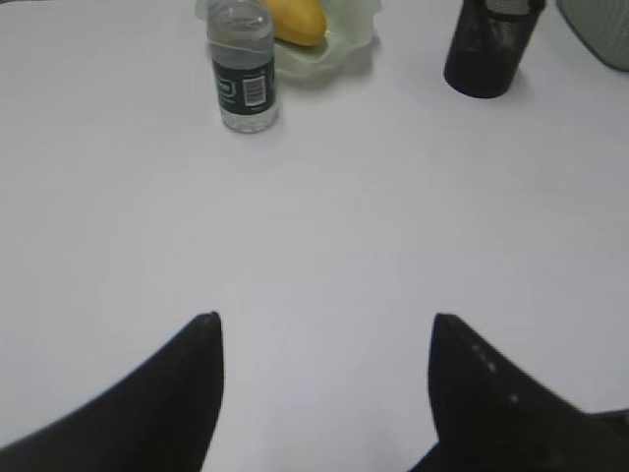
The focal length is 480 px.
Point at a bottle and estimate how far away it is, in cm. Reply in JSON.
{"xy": [239, 24], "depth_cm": 39.4}
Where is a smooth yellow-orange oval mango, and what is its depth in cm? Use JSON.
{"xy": [300, 22], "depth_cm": 54.9}
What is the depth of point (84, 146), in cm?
46.7
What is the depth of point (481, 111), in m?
0.534
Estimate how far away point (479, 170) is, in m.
0.477
